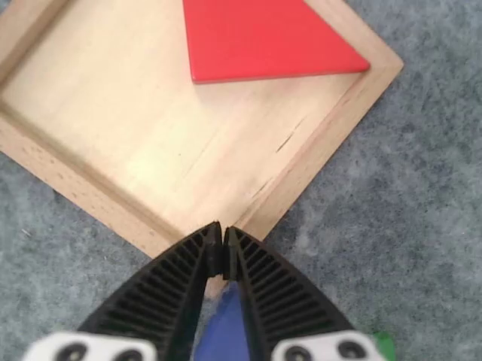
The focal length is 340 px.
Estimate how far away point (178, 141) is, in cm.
13.5
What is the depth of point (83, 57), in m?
0.127
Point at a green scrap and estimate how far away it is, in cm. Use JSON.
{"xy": [384, 342], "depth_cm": 15.3}
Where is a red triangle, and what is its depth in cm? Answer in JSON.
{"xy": [263, 38], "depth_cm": 12.6}
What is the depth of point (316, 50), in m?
0.129
